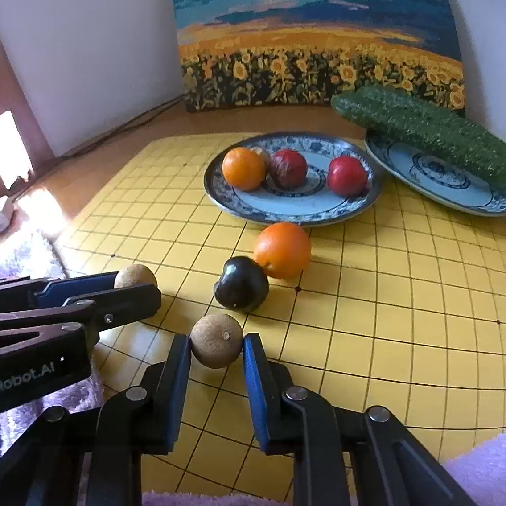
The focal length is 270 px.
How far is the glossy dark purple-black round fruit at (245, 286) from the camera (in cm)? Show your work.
Actual span ~ 2.5 cm
Edge pixels: (221, 275), (266, 296)
Span in pixels = sqrt((266 - 221)**2 + (296 - 275)**2) = 50 px
Depth = focal length * actual span / span in pixels = 270 * 2.5 / 50 = 13.5 cm
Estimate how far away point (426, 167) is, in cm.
19.3
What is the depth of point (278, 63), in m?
0.325
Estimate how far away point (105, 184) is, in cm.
29.4
